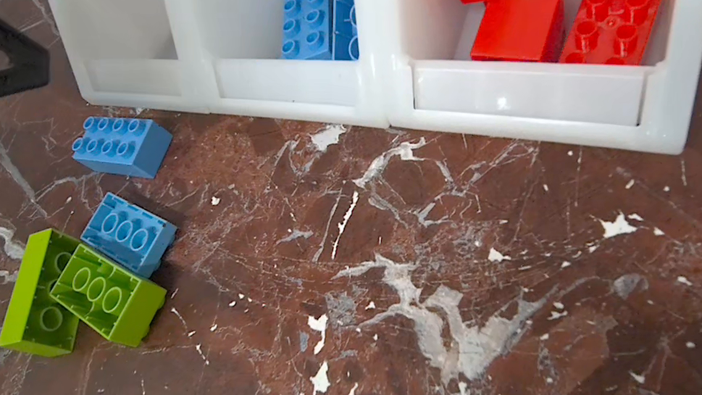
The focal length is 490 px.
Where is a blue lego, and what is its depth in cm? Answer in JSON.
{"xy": [123, 146], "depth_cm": 31.9}
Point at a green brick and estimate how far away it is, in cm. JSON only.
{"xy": [41, 324], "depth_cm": 27.9}
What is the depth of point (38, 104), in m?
0.427
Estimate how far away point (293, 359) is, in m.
0.232
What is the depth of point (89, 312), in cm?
27.1
